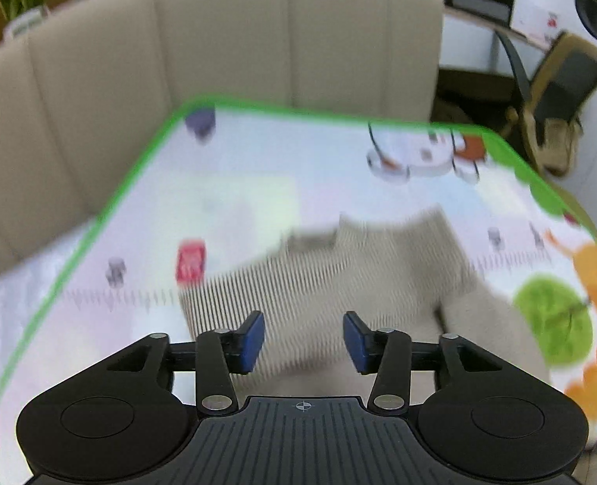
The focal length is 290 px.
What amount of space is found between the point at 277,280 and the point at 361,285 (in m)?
0.082

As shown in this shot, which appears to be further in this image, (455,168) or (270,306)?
(455,168)

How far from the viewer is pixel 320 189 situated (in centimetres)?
39.6

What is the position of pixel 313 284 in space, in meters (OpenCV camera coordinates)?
(0.014, 0.040, 0.275)

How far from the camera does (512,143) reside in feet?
2.430

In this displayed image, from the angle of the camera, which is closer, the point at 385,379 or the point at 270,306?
the point at 385,379

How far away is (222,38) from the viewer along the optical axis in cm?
32.0

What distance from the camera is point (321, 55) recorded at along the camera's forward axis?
0.396m

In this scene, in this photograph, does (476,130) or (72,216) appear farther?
(476,130)

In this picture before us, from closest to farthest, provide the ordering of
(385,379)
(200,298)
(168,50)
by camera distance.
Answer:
(385,379)
(200,298)
(168,50)

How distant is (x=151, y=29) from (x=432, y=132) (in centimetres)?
49.4

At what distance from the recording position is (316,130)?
438mm

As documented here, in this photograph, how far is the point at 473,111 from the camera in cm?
89.2

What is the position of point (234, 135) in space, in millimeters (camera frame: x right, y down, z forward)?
(-95, -158, 402)

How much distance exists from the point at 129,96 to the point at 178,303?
28.4 cm

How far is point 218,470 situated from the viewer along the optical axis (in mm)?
39

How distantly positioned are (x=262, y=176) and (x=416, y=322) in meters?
0.277

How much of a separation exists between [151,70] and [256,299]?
330 mm

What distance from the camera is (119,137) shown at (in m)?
0.338

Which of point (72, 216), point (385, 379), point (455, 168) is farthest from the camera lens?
point (455, 168)

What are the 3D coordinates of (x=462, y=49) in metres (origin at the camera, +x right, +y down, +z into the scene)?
(0.461, -0.553, 0.591)

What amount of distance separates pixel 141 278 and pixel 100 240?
8.8 centimetres

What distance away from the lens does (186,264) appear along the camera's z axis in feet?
1.058
